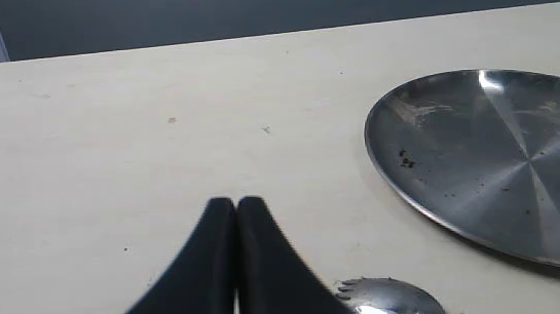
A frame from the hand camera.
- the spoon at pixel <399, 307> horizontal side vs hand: right
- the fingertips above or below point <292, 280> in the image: above
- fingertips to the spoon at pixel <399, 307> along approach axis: 5.5 in
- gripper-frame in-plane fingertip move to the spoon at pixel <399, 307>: right: 3.9 in, down: 5.8 in
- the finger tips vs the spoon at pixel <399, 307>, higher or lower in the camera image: higher
